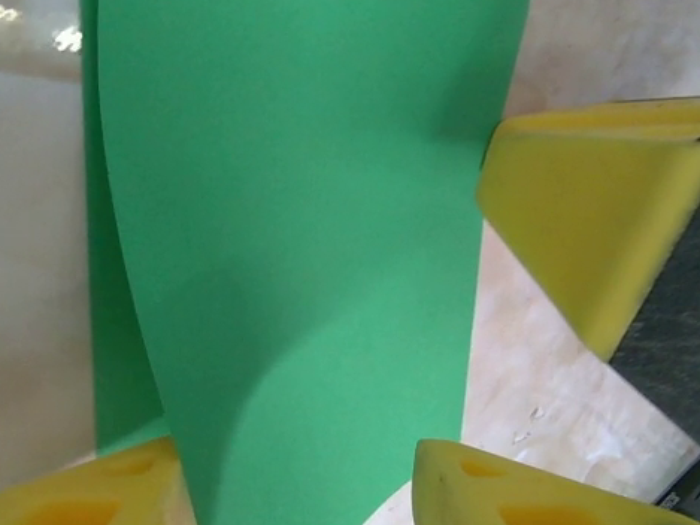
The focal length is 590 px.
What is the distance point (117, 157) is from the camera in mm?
82

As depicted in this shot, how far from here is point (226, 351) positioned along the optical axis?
0.352 feet

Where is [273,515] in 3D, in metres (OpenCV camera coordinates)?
(-0.017, 0.057, 0.131)

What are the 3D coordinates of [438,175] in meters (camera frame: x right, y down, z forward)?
(0.019, -0.019, 0.130)

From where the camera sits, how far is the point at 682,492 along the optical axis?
36.8 cm

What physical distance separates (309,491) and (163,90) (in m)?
0.097

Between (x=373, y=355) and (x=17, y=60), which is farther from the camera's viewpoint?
(x=373, y=355)

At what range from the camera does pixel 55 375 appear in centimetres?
8.7

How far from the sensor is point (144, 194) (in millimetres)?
87

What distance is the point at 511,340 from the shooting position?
182 millimetres

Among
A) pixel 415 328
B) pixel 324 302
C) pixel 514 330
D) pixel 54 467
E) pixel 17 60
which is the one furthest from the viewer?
pixel 514 330

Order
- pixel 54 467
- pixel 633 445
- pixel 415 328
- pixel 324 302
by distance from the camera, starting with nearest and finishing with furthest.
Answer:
1. pixel 54 467
2. pixel 324 302
3. pixel 415 328
4. pixel 633 445

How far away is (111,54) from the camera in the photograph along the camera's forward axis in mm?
77

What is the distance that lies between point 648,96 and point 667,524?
15.5 centimetres

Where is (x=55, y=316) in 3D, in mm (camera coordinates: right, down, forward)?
(-44, 8, 84)

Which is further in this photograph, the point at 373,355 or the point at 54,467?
the point at 373,355

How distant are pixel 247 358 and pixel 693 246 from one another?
0.244 feet

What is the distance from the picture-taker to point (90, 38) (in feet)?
0.243

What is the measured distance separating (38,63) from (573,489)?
0.283ft

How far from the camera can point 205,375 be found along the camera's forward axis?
0.106m

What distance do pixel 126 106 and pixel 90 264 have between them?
0.024 meters

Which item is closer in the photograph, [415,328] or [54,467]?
[54,467]
